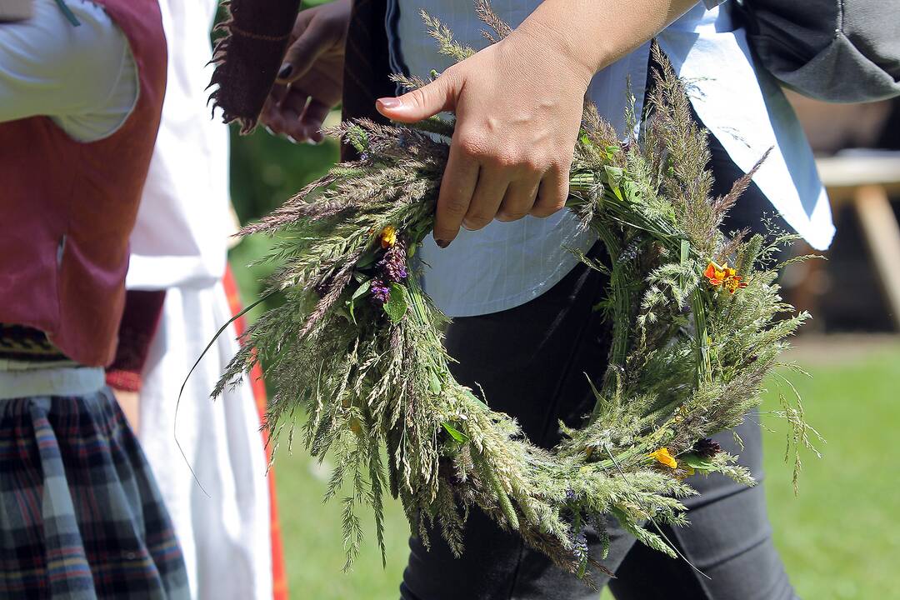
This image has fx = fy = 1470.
**Length of the straight line joining the purple flower cluster @ (389, 272) and the spot at pixel (503, 182) in mm?**
95

**depth from camera for the purple flower cluster @ (389, 272)
Use mm.**
898

**The grass wreath @ (441, 421) is how far from the camera in mm?**
897

**Tell me the distance from the viewpoint to the spot at pixel (892, 55). Use mm.**
960

